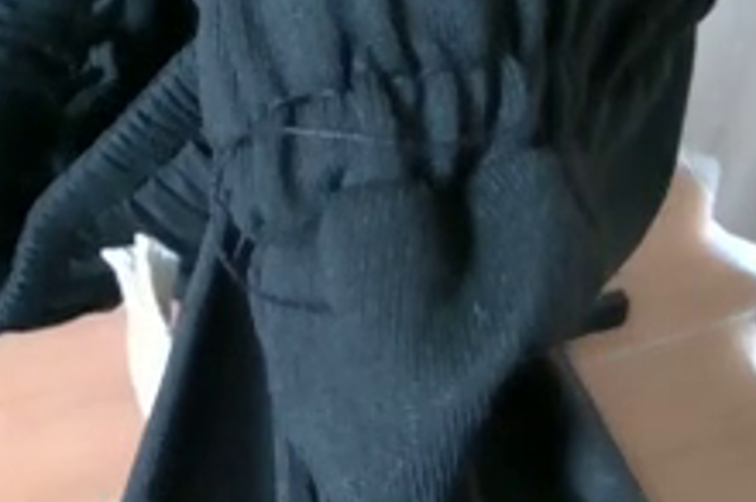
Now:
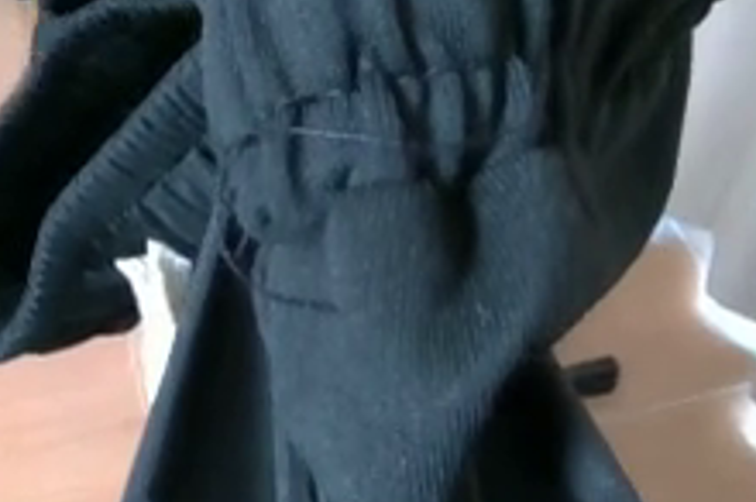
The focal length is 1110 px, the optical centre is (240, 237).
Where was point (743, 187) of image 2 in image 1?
[744, 114]
